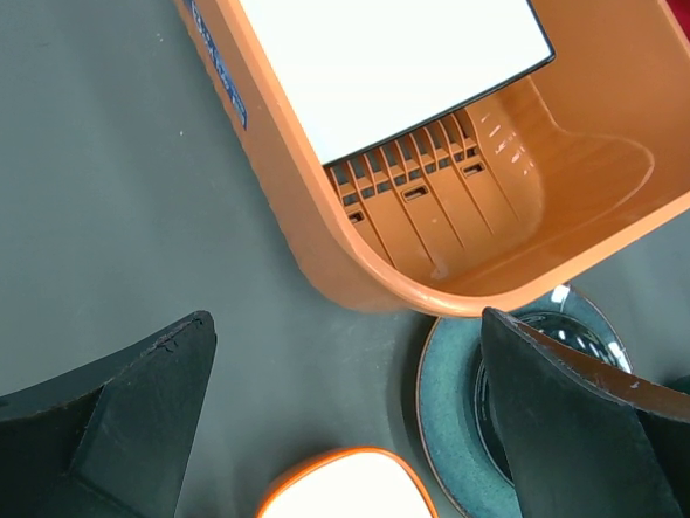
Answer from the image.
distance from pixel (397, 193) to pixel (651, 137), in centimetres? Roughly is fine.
Roughly 18 cm.
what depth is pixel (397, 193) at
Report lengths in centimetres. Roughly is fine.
Roughly 37 cm.
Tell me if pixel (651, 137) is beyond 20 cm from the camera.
Yes.
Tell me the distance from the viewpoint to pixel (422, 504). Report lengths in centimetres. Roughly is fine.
Roughly 27 cm.
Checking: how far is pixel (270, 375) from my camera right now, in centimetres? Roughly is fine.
Roughly 33 cm.
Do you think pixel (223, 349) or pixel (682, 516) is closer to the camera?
Pixel (682, 516).
